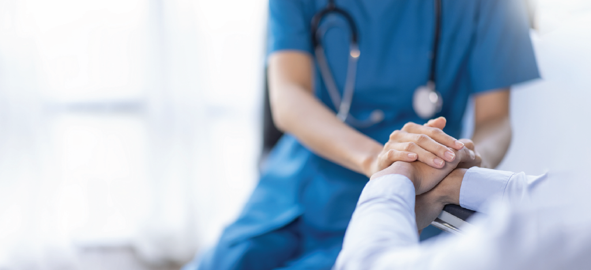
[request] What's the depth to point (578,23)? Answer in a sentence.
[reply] The distance between the camera and point (578,23) comes out to 56.5 cm.
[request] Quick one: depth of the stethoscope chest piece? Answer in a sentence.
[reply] The range from the camera to the stethoscope chest piece is 83.7 cm.
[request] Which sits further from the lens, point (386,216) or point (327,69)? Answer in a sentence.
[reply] Between point (386,216) and point (327,69), the one that lies farther from the camera is point (327,69).
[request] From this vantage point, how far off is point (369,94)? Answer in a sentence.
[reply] In camera coordinates, point (369,94) has a depth of 96.0 cm.
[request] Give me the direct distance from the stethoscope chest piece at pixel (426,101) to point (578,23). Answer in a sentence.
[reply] The straight-line distance between the stethoscope chest piece at pixel (426,101) and point (578,23) is 29.8 cm.
